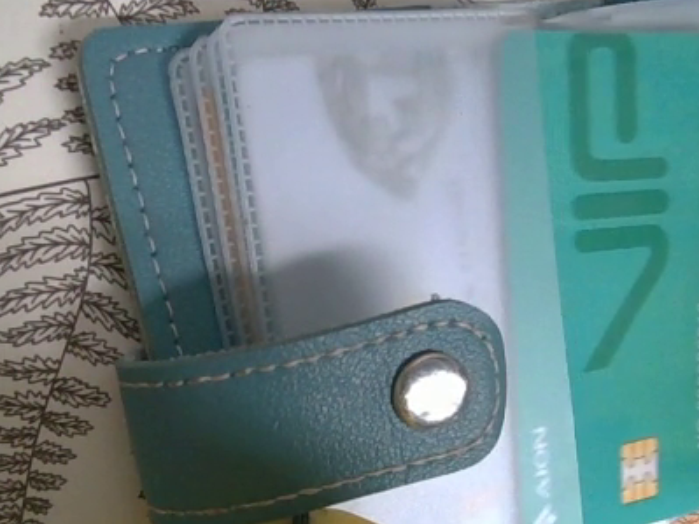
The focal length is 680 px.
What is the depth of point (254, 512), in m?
0.080
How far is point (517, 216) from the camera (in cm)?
10.6
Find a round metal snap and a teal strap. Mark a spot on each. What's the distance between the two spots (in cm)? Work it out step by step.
Round metal snap: pixel (430, 384), depth ≈ 8.1 cm
Teal strap: pixel (254, 433), depth ≈ 7.8 cm
Offset in the image plane ≈ 2.1 cm
Depth offset = 8.1 - 7.8 = 0.3 cm
Distance = √(offset in the image plane² + depth offset²) = √(2.1² + 0.3²) = 2.1 cm
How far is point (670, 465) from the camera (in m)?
0.121
